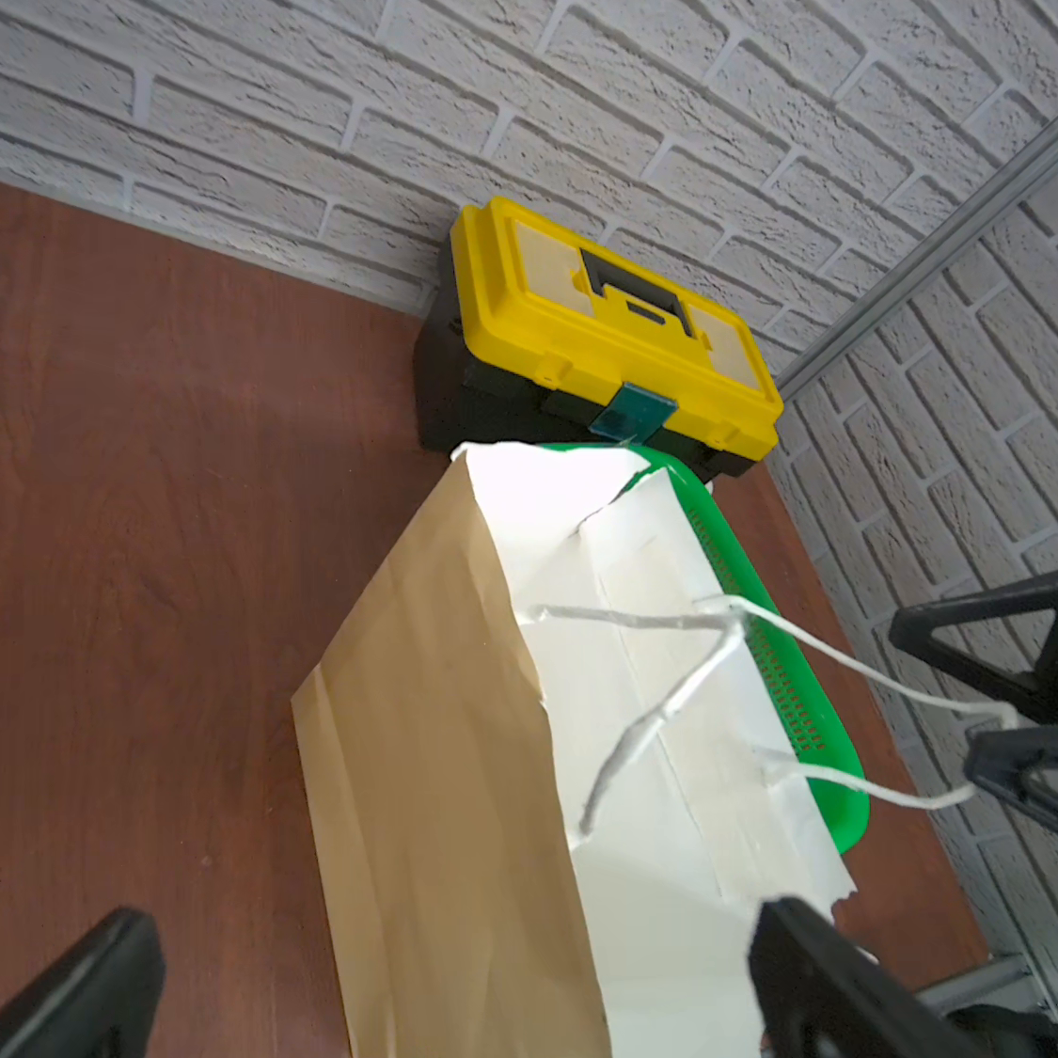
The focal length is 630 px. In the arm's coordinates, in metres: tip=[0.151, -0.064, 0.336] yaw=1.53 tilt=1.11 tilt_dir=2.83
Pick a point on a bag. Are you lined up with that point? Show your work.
Bag: at (542, 964)
Where the gripper would land if it went straight down: (169, 972)
Error right in the image ≈ 0.090 m
Error up in the image ≈ -0.001 m
Image right, in the arm's axes = (cos(yaw), sin(yaw)) = (cos(1.53), sin(1.53)) = (0.041, 0.999)
Image up, in the arm's axes = (-sin(yaw), cos(yaw)) = (-0.999, 0.041)
Move = error right × image right + error up × image up = 0.090 × (0.041, 0.999) + (-0.001) × (-0.999, 0.041) = (0.005, 0.090) m
New position = tip + move = (0.151, -0.064) + (0.005, 0.090) = (0.156, 0.026) m
Distance to move = √(0.005² + 0.090²) = 0.090 m
Lined up (within 0.02 m)? 0.090 ≥ 0.02, so no
